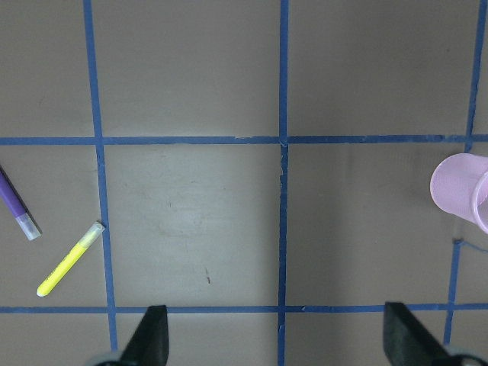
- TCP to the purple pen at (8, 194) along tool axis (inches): 12.0
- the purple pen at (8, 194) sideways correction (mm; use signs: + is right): -329
